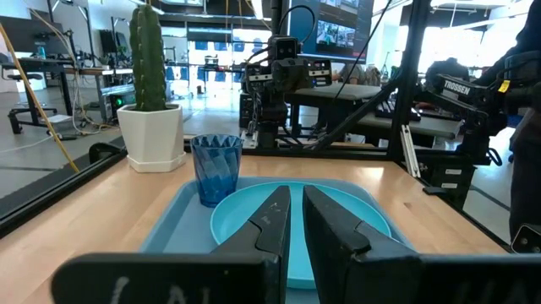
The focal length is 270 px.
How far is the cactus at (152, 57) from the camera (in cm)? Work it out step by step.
Actual size ~ 6.1 cm
Opposite edges: (133, 59), (163, 57)
Apparent size = sqrt((163 - 133)**2 + (59 - 57)**2) = 30 px
Distance from the camera = focal length * actual size / apparent size = 270 * 6.1 / 30 = 54.9 cm
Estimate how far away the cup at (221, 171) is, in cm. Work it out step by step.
Actual size ~ 7.1 cm
Opposite edges: (195, 171), (238, 171)
Apparent size = 238 - 195 = 43 px
Distance from the camera = focal length * actual size / apparent size = 270 * 7.1 / 43 = 44.6 cm
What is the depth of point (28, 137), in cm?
354.3
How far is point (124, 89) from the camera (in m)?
4.79
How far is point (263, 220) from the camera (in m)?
0.07
